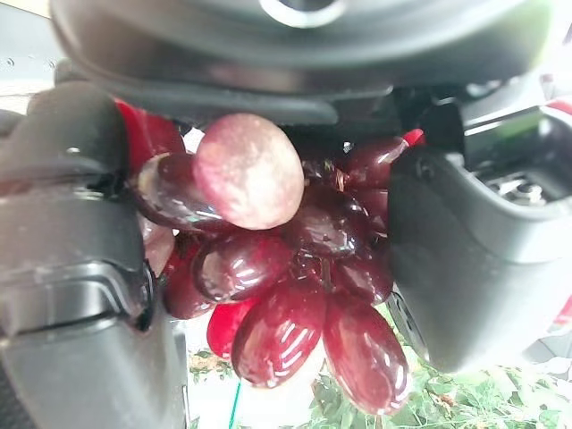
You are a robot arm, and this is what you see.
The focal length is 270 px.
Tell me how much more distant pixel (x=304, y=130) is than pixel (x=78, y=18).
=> 3.5cm
